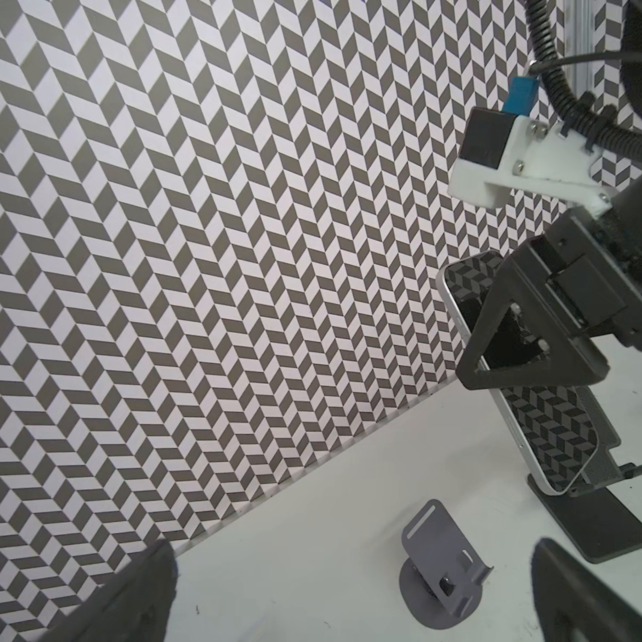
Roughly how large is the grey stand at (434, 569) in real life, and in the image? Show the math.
True span: about 10.6 cm
Endpoints: (403, 528), (469, 615)
Span in pixels = sqrt((469 - 403)^2 + (615 - 528)^2) = 109 px
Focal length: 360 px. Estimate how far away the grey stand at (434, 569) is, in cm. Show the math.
Depth = focal length * true span / span in pixels = 360 * 10.6 / 109 = 35.0 cm
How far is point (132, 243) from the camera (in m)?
0.42
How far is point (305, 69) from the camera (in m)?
0.44
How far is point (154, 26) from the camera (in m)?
0.37
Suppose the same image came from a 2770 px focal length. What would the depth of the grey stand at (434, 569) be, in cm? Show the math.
Depth = focal length * true span / span in pixels = 2770 * 10.6 / 109 = 269.4 cm
